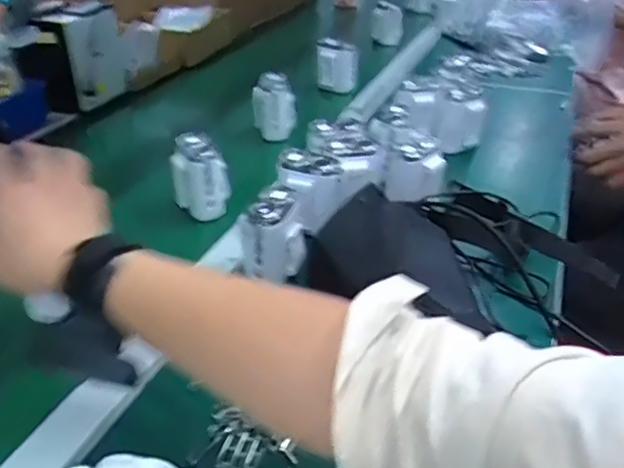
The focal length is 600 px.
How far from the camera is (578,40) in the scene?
4.549ft

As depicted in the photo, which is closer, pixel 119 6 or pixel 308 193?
pixel 308 193

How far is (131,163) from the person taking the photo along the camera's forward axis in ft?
3.552

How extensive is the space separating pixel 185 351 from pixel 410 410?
0.146 m

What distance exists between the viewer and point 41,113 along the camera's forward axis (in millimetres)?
892

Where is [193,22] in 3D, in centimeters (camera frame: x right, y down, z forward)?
(-25.1, -44.9, 128.8)

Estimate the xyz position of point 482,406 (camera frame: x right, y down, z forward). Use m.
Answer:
(0.076, 0.078, 0.271)

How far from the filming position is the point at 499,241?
0.572m

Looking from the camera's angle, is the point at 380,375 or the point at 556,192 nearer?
the point at 380,375

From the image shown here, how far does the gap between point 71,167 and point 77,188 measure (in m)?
0.022

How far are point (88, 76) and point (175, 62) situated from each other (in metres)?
0.268

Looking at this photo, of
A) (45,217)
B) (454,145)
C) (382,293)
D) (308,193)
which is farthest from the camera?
(454,145)

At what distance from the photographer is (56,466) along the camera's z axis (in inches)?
15.23

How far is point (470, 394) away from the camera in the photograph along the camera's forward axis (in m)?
0.276

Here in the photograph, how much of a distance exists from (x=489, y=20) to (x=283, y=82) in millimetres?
710

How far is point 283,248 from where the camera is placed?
0.556 m

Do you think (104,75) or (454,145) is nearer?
(454,145)

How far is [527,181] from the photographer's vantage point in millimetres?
783

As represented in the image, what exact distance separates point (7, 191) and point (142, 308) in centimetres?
15.0

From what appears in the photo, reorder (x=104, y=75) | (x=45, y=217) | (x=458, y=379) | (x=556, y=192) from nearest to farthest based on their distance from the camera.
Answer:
(x=458, y=379)
(x=45, y=217)
(x=556, y=192)
(x=104, y=75)

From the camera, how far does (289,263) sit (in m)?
0.568

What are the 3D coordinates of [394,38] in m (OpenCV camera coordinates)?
(0.184, -0.440, 1.377)

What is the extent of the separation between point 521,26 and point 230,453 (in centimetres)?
114.7
